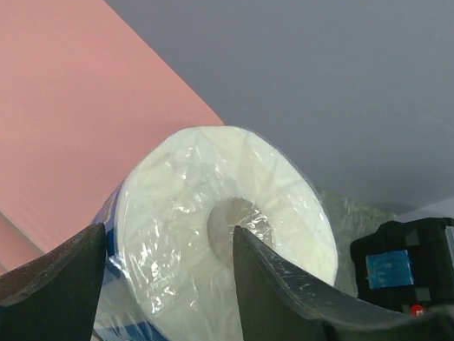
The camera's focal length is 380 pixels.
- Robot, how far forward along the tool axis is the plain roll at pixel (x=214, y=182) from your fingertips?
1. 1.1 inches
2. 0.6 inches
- 1
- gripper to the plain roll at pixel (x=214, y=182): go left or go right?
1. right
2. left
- 1
